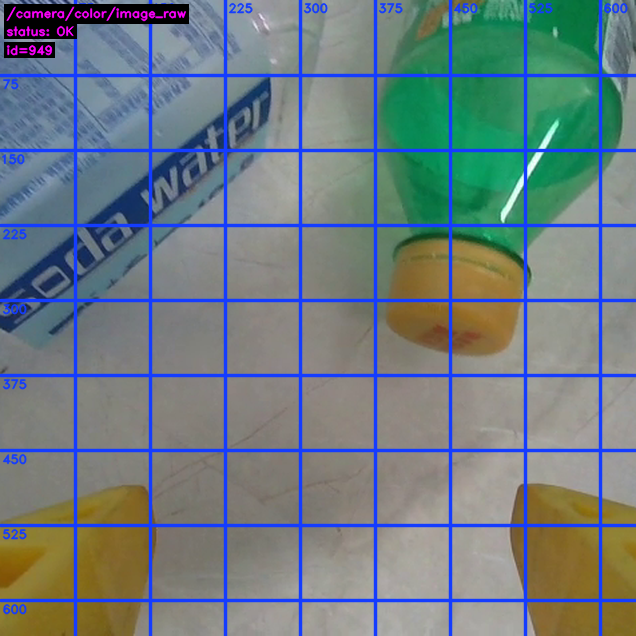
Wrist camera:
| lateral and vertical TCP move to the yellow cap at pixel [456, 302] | 2.7 centimetres right, 2.6 centimetres up. |
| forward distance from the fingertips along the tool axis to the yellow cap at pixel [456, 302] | 3.3 centimetres. |
